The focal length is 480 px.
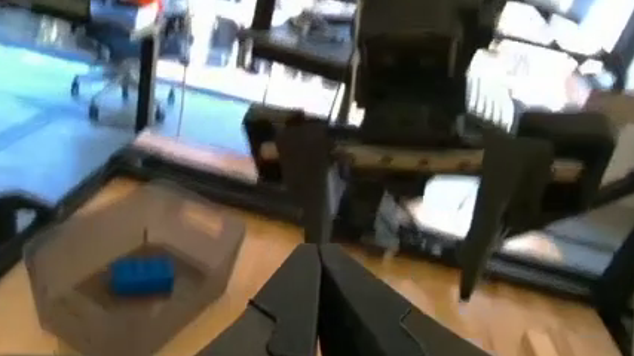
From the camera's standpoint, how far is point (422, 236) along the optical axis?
0.74 meters

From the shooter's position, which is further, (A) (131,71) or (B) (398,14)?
(A) (131,71)

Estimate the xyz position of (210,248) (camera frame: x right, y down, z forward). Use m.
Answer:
(-0.130, 0.085, 0.572)

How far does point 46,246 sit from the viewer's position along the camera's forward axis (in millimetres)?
450

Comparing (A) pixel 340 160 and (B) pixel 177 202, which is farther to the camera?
(B) pixel 177 202

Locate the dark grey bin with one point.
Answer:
(77, 279)

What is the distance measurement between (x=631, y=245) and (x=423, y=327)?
0.75m

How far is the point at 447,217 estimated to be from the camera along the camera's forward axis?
0.81 metres

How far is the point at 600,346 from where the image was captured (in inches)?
25.62

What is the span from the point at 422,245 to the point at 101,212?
449mm

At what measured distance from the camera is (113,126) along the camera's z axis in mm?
3068

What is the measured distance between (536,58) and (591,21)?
0.39 meters

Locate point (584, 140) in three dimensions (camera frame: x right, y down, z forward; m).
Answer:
(0.126, -0.018, 0.240)

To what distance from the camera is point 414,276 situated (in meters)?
0.69

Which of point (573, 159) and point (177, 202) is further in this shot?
point (177, 202)

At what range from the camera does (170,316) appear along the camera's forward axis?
0.46 m

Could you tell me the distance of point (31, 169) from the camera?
7.894 ft

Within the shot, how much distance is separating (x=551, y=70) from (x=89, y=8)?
303.5 centimetres
